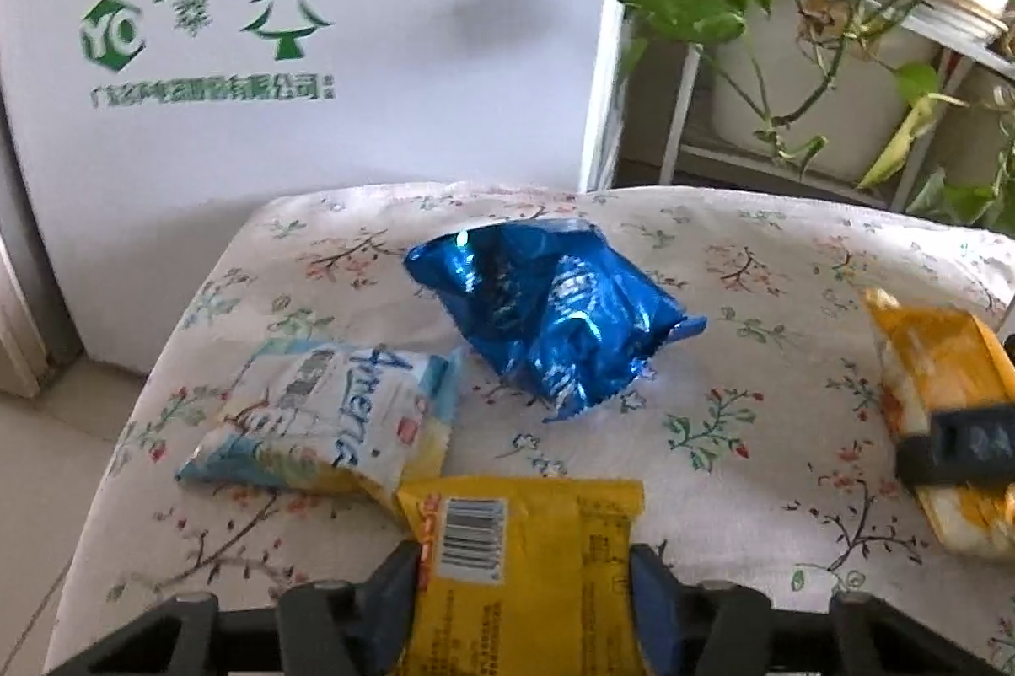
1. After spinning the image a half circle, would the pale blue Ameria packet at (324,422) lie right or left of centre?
right
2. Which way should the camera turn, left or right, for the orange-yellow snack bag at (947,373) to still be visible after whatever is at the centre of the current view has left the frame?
right
